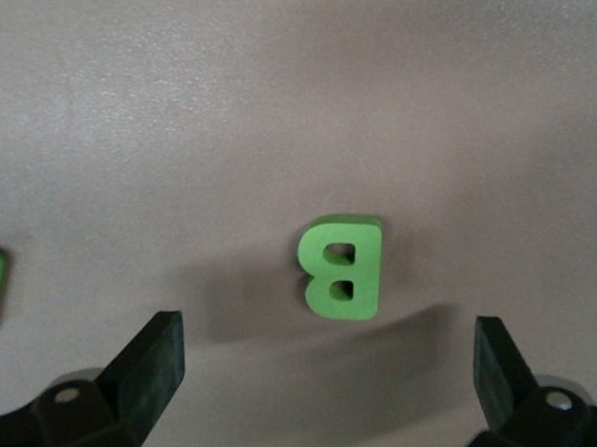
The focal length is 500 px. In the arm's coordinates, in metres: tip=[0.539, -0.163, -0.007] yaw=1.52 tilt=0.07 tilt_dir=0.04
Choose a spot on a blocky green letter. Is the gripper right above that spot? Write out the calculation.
Blocky green letter: at (344, 286)
Going straight down, the gripper lands at: (329, 339)
Offset right in the image: about 0.005 m
Offset up in the image: about 0.020 m
Image right, in the arm's axes = (cos(yaw), sin(yaw)) = (cos(1.52), sin(1.52)) = (0.051, 0.999)
Image up, in the arm's axes = (-sin(yaw), cos(yaw)) = (-0.999, 0.051)
Move = offset right * image right + offset up * image up = 0.005 * (0.051, 0.999) + 0.020 * (-0.999, 0.051) = (-0.020, 0.006) m
Target = tip + move = (0.539, -0.163) + (-0.020, 0.006) = (0.519, -0.157) m
Length of the move = sqrt((-0.020)^2 + 0.006^2) = 0.021 m
Lined up (within 0.02 m)? 0.021 >= 0.02, so no
